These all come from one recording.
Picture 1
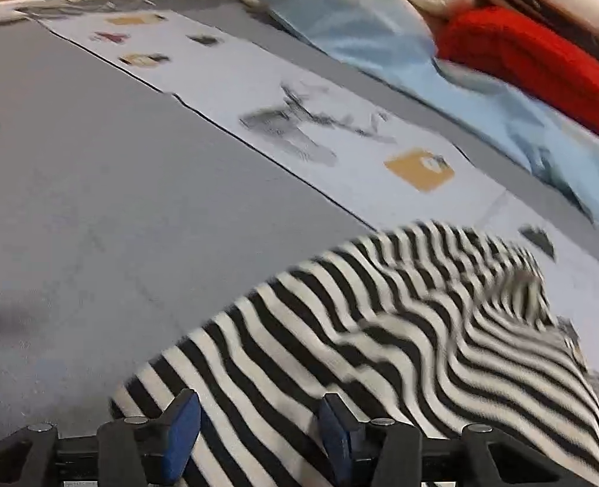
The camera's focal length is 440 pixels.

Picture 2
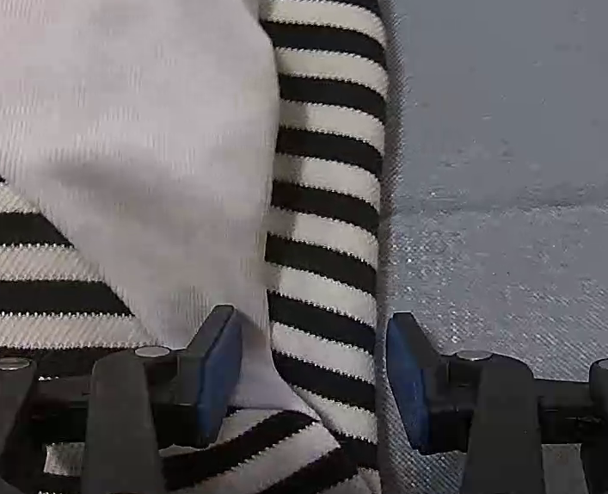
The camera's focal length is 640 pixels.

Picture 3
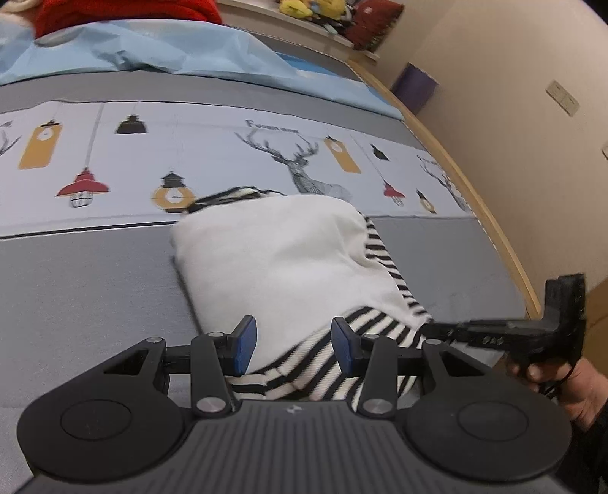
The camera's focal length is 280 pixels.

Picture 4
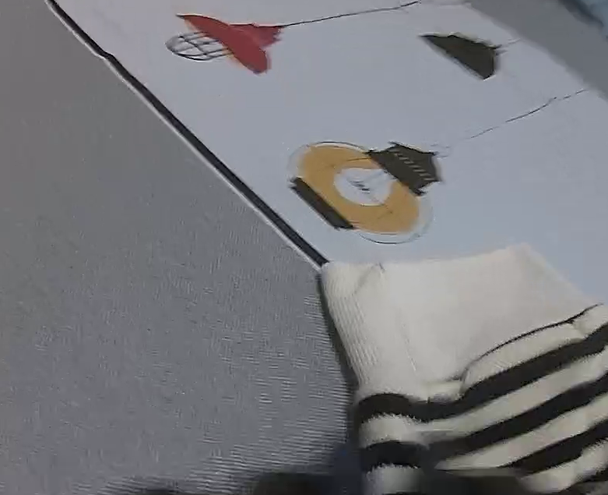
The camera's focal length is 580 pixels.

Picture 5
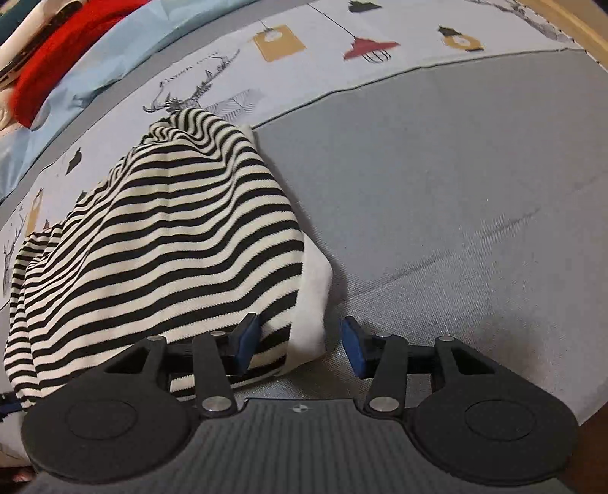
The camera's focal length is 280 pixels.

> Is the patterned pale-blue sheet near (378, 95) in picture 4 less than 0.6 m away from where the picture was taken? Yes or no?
Yes
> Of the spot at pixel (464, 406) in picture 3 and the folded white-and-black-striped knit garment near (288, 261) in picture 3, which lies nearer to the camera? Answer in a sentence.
The spot at pixel (464, 406) in picture 3 is the nearer one.
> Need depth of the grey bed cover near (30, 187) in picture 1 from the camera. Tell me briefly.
Somewhere near 0.310 m.
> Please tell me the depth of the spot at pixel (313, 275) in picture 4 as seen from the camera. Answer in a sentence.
It's 0.212 m away.
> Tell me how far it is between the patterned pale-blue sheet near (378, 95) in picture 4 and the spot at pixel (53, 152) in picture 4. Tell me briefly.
Roughly 0.173 m in a straight line.
